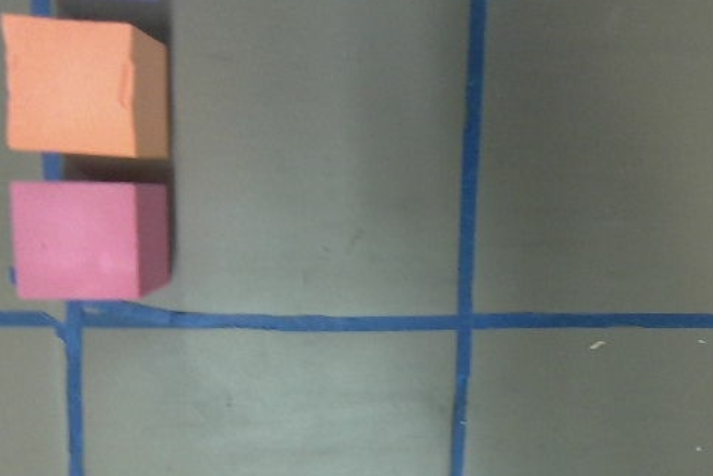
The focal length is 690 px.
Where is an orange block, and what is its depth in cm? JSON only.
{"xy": [86, 80], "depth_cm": 32.9}
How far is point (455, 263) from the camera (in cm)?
43.0
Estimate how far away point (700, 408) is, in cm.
47.5
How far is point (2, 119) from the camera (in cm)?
38.1
